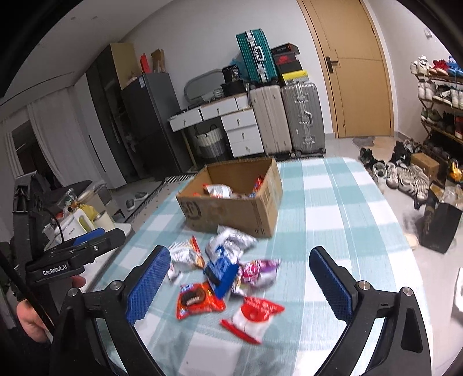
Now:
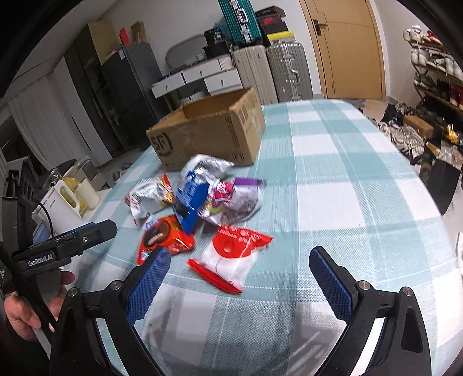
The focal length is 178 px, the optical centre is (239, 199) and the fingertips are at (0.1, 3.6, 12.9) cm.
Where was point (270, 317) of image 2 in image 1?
[280, 359]
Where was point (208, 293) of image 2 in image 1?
[235, 342]
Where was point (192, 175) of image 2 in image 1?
[222, 248]
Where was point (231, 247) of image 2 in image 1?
[255, 315]
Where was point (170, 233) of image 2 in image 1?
[205, 298]
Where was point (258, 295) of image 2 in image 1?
[272, 346]
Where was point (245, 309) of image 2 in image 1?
[262, 354]
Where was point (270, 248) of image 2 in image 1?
[282, 314]
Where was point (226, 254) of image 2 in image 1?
[251, 319]
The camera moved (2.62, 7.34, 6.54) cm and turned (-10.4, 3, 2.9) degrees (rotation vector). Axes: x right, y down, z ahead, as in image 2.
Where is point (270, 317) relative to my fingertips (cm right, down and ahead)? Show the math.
Match in image 1: (280, 359)
Lens distortion: too large to triangulate
Depth by eye ≈ 13.6 cm
Right of the camera ≈ 2.8 cm
Down from the camera ≈ 10.8 cm
From the fingertips = (right, down, depth) − fingertips = (2.8, 10.8, 13.6) − (0.1, 3.6, 12.9) = (2.7, 7.2, 0.7) cm
Between the fingers? no
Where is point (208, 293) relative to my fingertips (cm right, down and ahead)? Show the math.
Match in image 1: (235, 342)
Lens distortion: too large to triangulate
Depth by eye ≈ 16.9 cm
Right of the camera ≈ -3.3 cm
Down from the camera ≈ 10.1 cm
From the fingertips = (right, down, depth) − fingertips = (-3.3, 10.1, 16.9) − (0.1, 3.6, 12.9) = (-3.4, 6.5, 4.0) cm
Between the fingers? no
